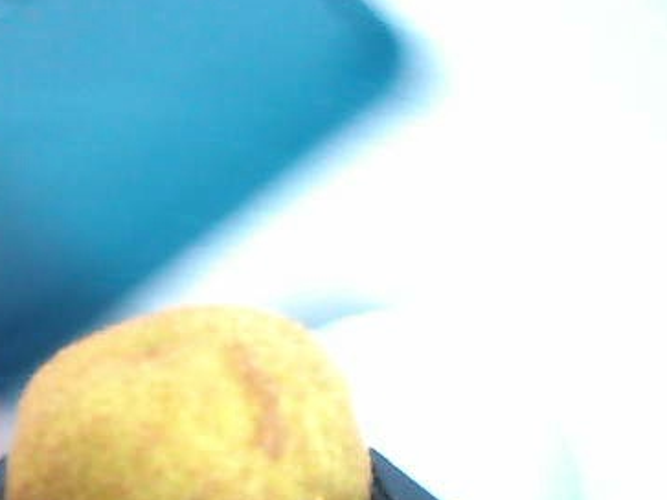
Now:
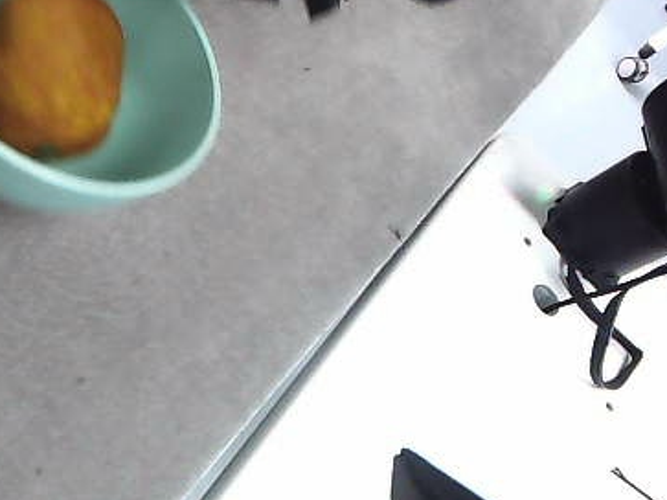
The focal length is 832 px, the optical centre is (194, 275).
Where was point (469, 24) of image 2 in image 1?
out of view
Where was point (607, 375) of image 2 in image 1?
out of view
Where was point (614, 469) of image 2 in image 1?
out of view
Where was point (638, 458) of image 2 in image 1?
out of view
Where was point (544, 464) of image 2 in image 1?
out of view
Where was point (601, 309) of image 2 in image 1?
out of view
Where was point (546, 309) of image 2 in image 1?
out of view
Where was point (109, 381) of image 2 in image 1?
out of view
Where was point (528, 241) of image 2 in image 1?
out of view
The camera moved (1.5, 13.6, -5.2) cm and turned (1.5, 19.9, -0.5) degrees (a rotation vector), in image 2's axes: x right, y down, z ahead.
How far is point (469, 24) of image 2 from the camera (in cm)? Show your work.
Match in image 1: out of view, so can't triangulate
Depth by eye ≈ 56.9 cm
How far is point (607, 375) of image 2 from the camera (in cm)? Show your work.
Match in image 1: out of view, so can't triangulate
Depth by eye ≈ 49.0 cm
